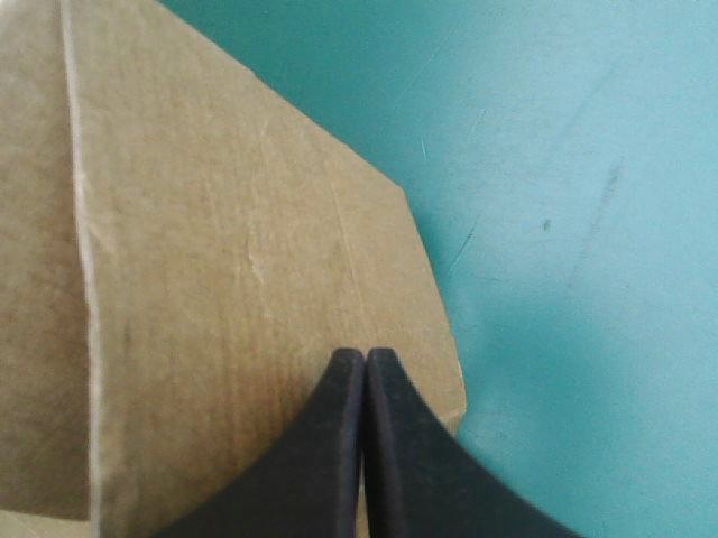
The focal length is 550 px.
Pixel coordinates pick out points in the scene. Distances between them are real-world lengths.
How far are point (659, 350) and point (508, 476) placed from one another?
9.1 cm

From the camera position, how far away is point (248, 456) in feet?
0.337

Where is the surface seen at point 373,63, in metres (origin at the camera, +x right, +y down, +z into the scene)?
(0.009, -0.101, 0.313)

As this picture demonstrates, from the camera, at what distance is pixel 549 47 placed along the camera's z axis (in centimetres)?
28.4

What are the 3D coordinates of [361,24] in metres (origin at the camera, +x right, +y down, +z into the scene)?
(0.002, -0.125, 0.317)

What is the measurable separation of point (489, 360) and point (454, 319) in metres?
0.026

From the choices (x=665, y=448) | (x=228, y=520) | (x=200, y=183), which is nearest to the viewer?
(x=228, y=520)

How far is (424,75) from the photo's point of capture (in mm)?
303

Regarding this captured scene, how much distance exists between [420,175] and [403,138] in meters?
0.023

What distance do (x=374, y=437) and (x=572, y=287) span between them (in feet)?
0.656

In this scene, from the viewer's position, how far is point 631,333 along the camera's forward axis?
0.256 metres

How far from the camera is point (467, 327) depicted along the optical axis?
0.919 feet

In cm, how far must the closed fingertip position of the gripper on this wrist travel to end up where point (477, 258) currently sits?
17.2

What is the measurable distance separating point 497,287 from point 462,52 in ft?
0.417

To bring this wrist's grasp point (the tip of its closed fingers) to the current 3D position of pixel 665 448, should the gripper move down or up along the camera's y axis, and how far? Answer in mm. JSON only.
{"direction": "down", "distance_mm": 59}

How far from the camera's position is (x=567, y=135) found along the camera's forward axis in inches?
10.88

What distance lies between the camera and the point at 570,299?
0.871ft

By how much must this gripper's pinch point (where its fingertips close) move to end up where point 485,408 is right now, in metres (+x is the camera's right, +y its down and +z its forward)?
(0.061, 0.049, 0.151)

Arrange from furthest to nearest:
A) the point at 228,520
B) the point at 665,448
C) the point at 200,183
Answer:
1. the point at 665,448
2. the point at 200,183
3. the point at 228,520

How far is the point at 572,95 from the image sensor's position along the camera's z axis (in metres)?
0.278

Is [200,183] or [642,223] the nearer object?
[200,183]

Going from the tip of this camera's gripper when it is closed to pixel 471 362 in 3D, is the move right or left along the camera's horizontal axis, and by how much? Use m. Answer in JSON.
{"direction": "right", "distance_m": 0.056}

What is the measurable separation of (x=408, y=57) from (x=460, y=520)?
0.279m

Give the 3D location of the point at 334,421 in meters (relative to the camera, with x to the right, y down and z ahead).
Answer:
(-0.004, 0.028, 0.087)

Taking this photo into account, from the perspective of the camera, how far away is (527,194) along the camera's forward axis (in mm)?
279

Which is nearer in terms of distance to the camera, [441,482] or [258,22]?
[441,482]

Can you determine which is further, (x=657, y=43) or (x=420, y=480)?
(x=657, y=43)
